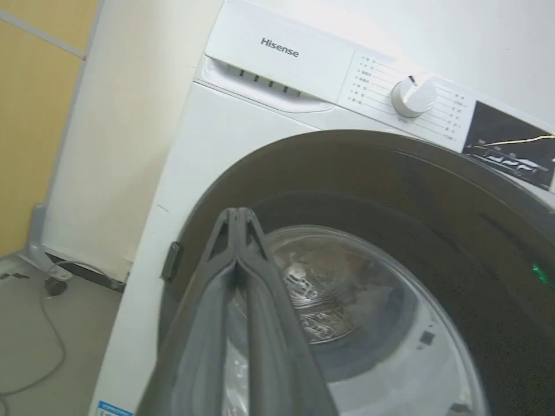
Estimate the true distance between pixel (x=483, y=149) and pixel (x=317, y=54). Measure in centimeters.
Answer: 27.8
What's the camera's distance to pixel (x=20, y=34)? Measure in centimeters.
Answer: 58.7
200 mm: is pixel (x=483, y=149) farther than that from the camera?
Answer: Yes
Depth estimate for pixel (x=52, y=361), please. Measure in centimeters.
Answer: 65.7
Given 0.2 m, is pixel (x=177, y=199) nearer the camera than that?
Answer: No
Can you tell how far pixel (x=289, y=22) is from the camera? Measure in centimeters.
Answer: 39.1
